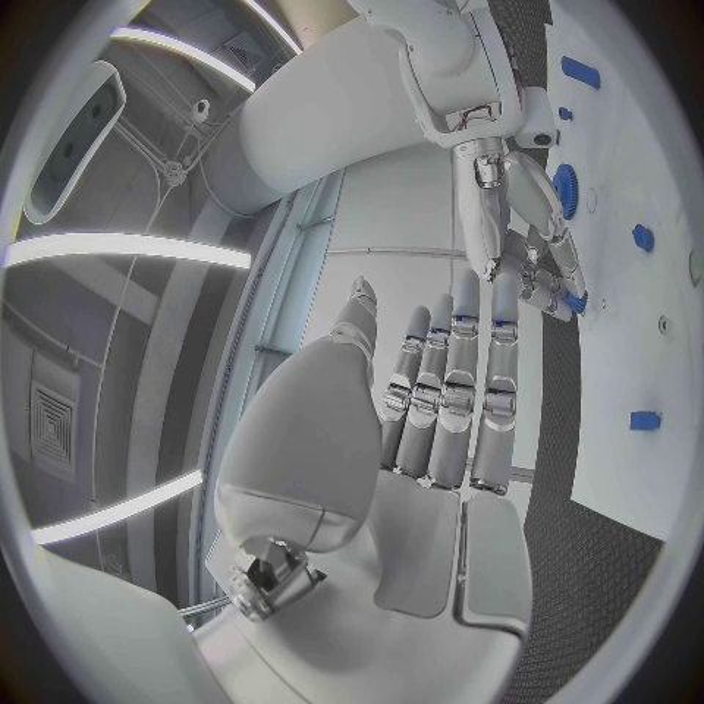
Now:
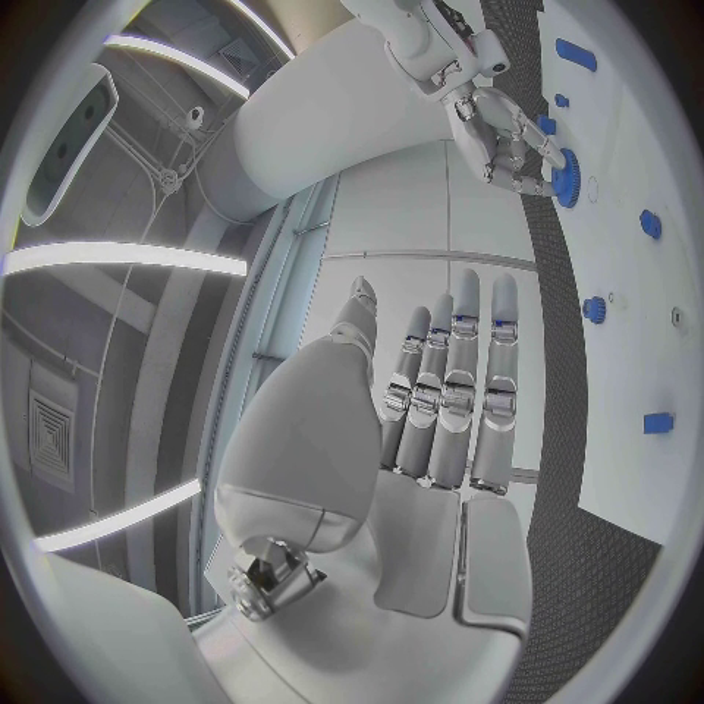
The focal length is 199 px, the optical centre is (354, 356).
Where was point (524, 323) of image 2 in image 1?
[523, 323]
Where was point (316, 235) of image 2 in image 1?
[320, 230]
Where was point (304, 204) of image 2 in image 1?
[308, 198]
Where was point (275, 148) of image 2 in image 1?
[280, 143]
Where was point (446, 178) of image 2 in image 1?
[450, 177]
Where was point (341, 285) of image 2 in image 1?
[344, 280]
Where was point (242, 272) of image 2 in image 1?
[246, 264]
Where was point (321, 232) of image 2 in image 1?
[326, 227]
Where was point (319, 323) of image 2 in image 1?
[321, 318]
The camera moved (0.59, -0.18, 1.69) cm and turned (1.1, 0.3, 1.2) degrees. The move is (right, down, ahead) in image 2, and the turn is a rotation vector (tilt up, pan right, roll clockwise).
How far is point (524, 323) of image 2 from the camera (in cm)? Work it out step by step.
Match in image 1: (523, 323)
Lens distortion: too large to triangulate
Depth by eye ~ 77.9 cm
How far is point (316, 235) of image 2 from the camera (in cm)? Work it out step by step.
Match in image 1: (320, 230)
Lens distortion: too large to triangulate
Depth by eye ~ 204.4 cm
